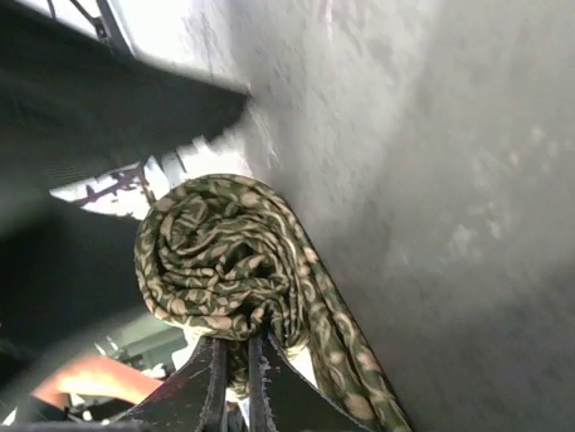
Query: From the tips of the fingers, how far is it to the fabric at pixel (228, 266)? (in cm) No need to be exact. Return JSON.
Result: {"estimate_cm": 3}
